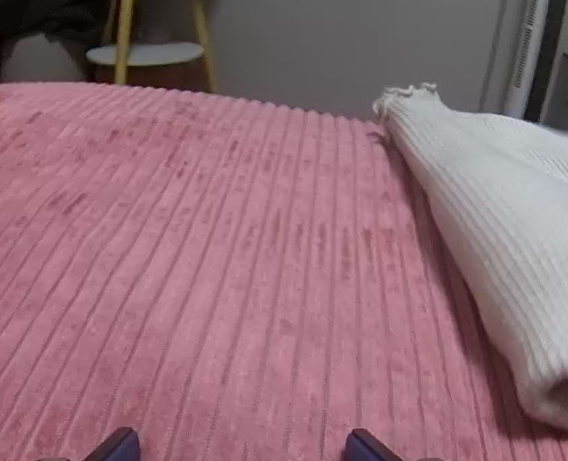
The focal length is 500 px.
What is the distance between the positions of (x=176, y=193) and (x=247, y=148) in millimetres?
76

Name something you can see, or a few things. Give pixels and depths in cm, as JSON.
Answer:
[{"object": "yellow-legged side table", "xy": [124, 12], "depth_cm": 135.1}, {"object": "tall white tower appliance", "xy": [540, 3], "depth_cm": 115.1}, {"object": "white ribbed knit garment", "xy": [567, 271], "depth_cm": 18.4}, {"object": "pink ribbed bedspread", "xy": [78, 277], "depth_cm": 22.2}]

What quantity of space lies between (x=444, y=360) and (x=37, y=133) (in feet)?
1.085

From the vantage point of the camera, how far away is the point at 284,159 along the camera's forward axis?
0.341 meters

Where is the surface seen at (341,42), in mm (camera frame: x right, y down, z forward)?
(205, -662, 1668)

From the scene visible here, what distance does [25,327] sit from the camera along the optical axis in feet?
0.632

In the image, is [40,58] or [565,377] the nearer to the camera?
[565,377]

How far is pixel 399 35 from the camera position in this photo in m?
1.605

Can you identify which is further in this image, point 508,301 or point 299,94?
point 299,94

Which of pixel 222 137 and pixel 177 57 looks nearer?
pixel 222 137

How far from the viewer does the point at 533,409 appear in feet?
0.526

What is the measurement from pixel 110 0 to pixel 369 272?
165.6 centimetres

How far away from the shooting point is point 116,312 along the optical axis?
0.205 m

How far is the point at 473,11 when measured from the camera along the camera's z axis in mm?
1488

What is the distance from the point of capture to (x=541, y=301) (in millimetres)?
172

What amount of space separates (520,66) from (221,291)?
1386mm

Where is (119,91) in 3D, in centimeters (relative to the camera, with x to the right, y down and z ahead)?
(-15.2, -13.6, 44.8)

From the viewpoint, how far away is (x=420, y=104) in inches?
13.87
